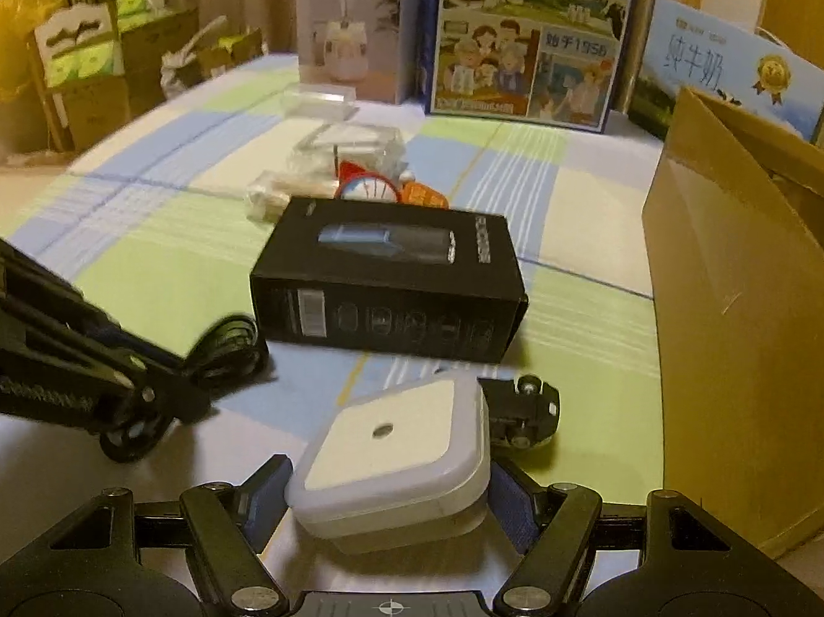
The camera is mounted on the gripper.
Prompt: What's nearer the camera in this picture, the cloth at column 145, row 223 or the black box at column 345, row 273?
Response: The black box

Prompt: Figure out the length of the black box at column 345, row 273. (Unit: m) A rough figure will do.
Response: 0.12 metres

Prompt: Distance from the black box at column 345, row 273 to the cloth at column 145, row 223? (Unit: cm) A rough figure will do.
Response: 21 centimetres

